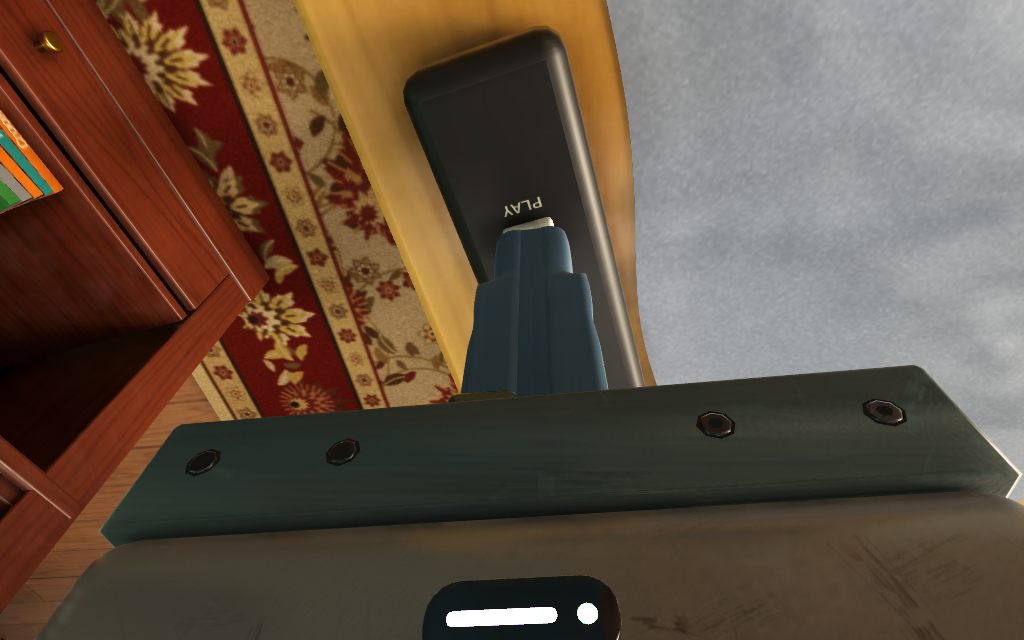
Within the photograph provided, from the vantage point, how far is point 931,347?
21.4cm

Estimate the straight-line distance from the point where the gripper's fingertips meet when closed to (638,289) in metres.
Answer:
0.056

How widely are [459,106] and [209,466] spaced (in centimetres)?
11.1

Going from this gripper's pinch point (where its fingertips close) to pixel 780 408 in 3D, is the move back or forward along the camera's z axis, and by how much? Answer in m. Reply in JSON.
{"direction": "back", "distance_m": 0.092}

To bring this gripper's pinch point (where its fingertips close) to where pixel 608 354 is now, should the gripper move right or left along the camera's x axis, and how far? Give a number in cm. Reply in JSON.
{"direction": "right", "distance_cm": 2.8}

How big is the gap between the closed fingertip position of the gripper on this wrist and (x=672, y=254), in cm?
5.9

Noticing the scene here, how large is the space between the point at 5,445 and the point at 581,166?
2.045 feet

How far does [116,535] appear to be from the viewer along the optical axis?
0.226 feet

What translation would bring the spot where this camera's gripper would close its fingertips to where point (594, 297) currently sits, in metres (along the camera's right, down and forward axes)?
(0.021, 0.011, 0.019)

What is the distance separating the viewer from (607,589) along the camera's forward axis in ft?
0.172

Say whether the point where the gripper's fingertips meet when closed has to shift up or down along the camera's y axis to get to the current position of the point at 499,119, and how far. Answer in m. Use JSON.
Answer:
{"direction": "up", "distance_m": 0.037}

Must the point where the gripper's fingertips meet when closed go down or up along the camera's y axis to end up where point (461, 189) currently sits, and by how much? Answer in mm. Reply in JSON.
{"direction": "up", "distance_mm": 20}

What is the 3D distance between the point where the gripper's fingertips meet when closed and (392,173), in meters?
0.058

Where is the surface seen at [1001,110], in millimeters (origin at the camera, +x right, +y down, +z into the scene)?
(149, -64, 162)

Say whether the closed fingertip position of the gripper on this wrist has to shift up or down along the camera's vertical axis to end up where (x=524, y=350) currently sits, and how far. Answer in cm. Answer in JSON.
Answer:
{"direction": "down", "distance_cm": 2.5}

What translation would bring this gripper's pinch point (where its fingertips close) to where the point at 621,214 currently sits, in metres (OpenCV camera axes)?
(0.031, -0.018, 0.023)

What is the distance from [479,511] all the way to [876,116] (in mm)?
175

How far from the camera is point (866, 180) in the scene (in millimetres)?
176

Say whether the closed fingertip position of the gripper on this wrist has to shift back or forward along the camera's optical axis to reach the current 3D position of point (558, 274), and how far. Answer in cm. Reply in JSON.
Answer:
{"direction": "back", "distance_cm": 3.2}

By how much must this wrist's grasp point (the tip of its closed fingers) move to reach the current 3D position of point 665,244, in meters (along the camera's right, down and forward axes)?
(0.048, -0.008, 0.028)
